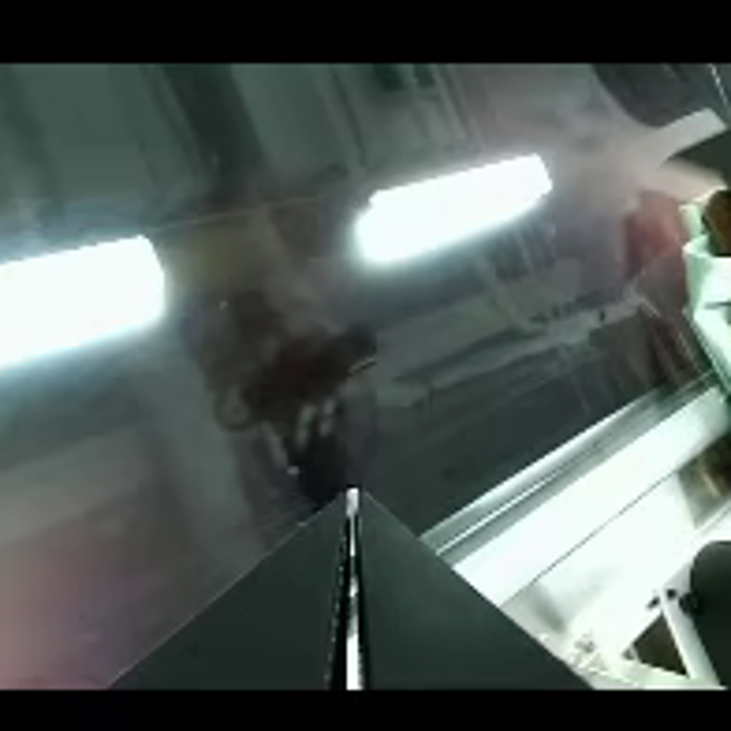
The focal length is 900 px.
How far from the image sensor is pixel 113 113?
496mm

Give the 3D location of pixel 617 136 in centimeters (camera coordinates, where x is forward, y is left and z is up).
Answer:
(83.1, -23.0, 21.0)

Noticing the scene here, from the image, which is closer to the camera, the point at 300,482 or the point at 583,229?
the point at 300,482

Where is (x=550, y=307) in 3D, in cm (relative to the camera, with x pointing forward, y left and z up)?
(71.2, -14.6, 4.6)

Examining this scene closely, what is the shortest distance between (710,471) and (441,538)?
0.324 m

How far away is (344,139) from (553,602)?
345 millimetres

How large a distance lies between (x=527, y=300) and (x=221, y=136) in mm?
276

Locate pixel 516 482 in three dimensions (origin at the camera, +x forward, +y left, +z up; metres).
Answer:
(0.640, -0.108, -0.084)

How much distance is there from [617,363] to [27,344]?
1.614ft

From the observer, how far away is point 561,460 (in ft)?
2.228

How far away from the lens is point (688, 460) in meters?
0.763

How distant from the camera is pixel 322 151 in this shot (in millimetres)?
591

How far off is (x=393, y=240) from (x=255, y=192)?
0.111 meters

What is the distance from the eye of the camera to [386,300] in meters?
0.596

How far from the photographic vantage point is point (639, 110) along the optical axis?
2.856ft

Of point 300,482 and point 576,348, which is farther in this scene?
point 576,348

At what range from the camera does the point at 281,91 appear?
0.582m

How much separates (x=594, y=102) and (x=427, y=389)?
37.8 centimetres

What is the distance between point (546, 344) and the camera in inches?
27.44

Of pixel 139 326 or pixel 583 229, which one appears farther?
pixel 583 229

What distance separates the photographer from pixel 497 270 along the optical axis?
68.0 cm
